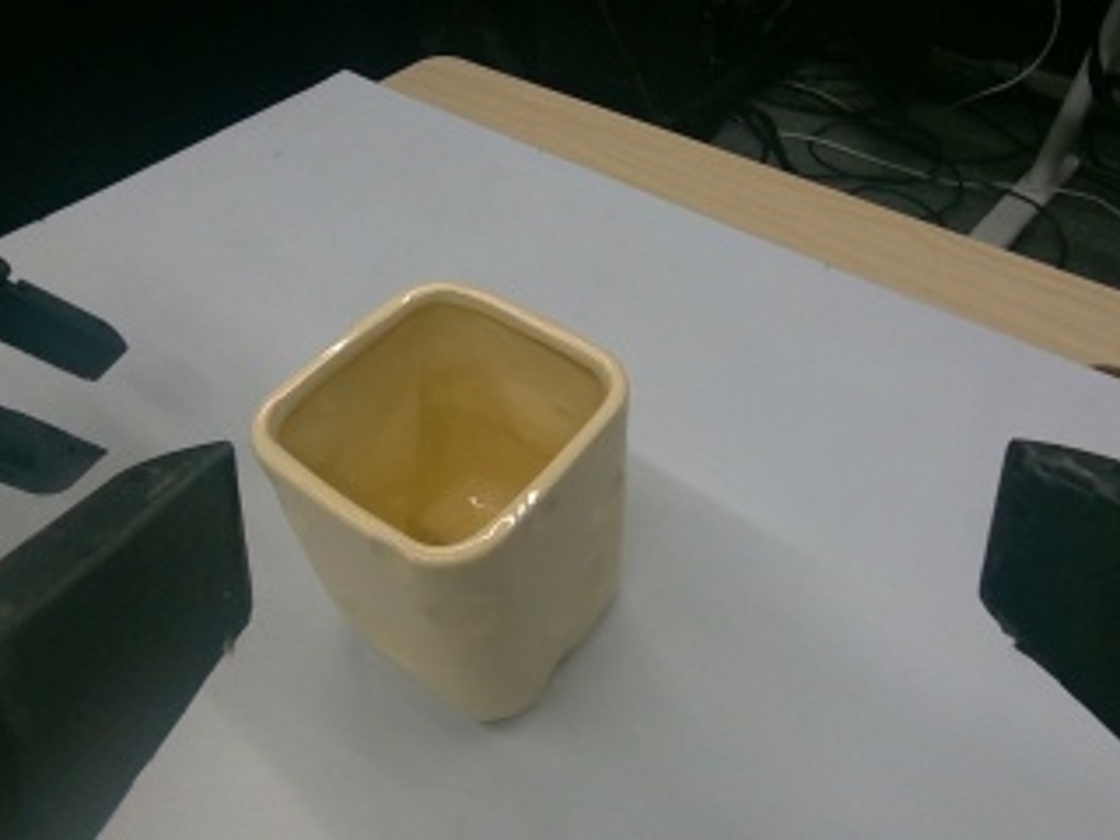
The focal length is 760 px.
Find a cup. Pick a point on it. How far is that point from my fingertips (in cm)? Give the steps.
Where the fingertips would meet: pixel (601, 463), depth ≈ 11.2 cm
Cup: pixel (442, 435), depth ≈ 27.0 cm
Forward = object depth - fingertip depth = 27.0 - 11.2 = 15.8 cm
Right of the fingertips ≈ -4.4 cm
Down from the fingertips ≈ -0.1 cm
Total distance = √(forward² + right² + down²) = √(15.8² + (-4.4)² + (-0.1)²) = 16.4 cm
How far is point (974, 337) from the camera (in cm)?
35.5
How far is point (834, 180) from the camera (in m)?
1.57
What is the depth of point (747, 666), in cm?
25.9
